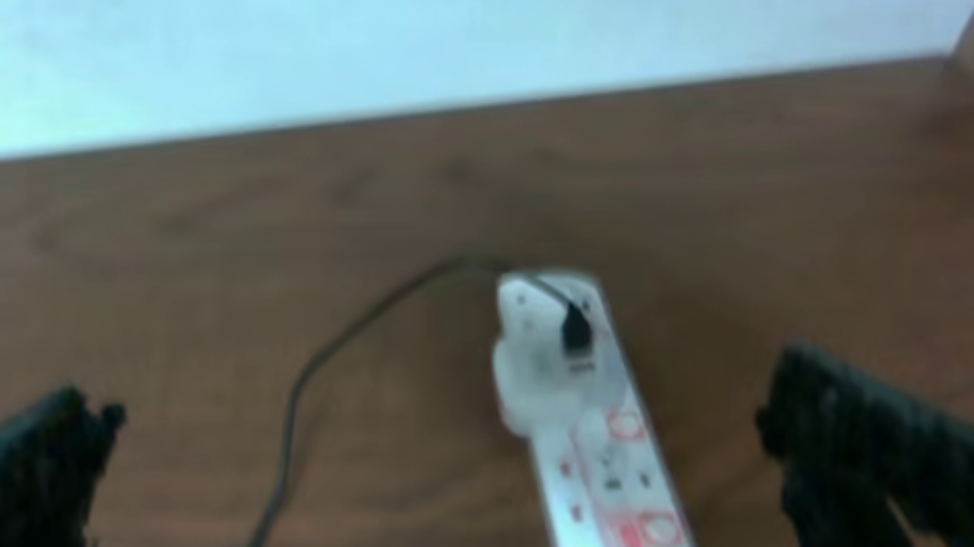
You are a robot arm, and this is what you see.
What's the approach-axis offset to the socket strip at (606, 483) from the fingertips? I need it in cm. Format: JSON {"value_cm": 18.2}
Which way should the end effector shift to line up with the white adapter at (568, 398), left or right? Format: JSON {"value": "right"}
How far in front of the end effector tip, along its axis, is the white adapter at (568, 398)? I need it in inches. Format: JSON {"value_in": 7.9}
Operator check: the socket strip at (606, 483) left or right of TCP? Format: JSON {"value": "right"}
